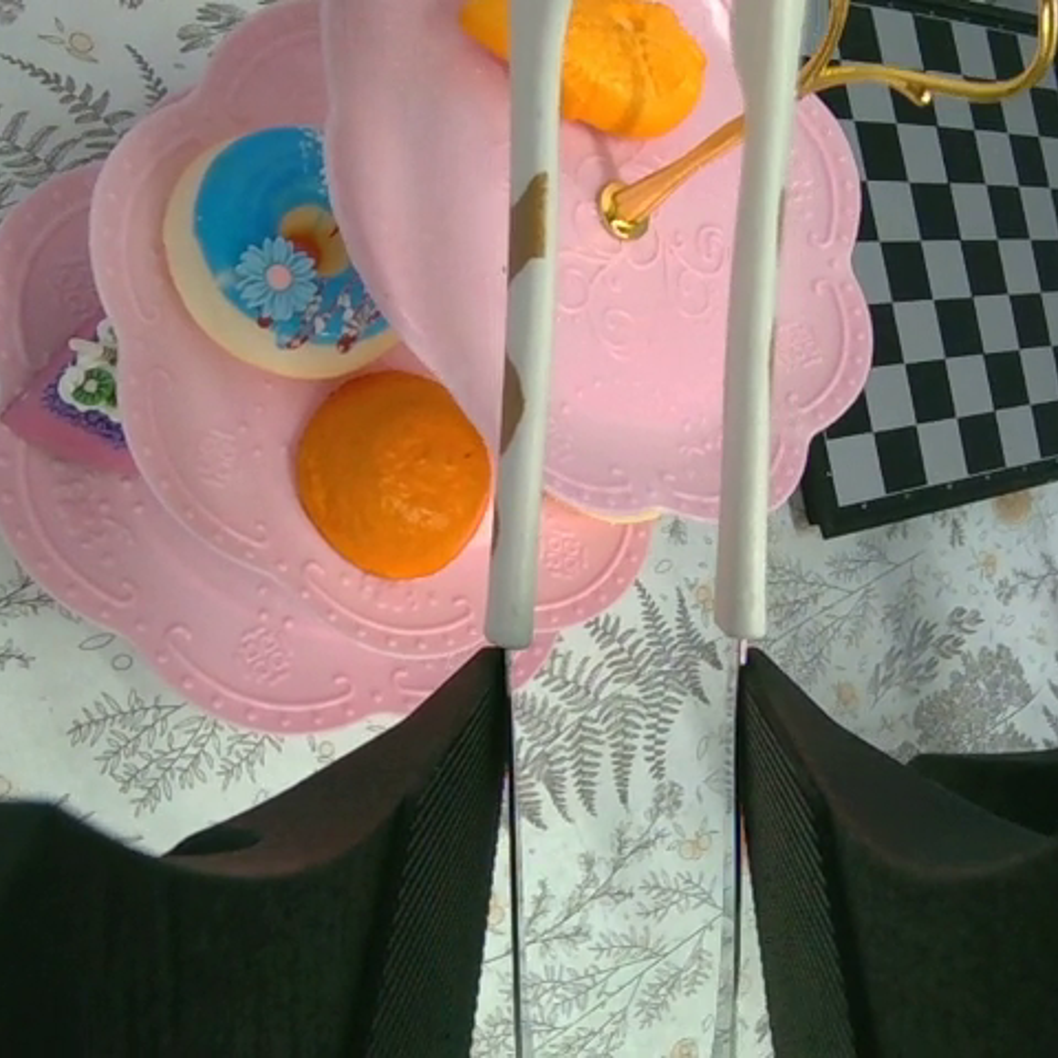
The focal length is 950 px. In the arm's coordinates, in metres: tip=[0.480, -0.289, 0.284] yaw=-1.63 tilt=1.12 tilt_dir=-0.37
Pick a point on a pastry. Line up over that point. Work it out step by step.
Pastry: at (274, 296)
Spot straight below the gripper: (281, 673)
Gap right in the image ≈ -0.035 m
Gap up in the image ≈ 0.094 m
Image right, in the arm's axes = (cos(yaw), sin(yaw)) = (cos(-1.63), sin(-1.63)) = (-0.059, -0.998)
Image up, in the arm's axes = (-sin(yaw), cos(yaw)) = (0.998, -0.059)
Move = gap right · image right + gap up · image up = -0.035 · (-0.059, -0.998) + 0.094 · (0.998, -0.059) = (0.096, 0.029) m
Goal = tip + move = (0.480, -0.289) + (0.096, 0.029) = (0.576, -0.260) m
Distance to move = √(0.096² + 0.029²) = 0.100 m
Lined up before moving (within 0.02 m)? 0.100 ≥ 0.02, so no
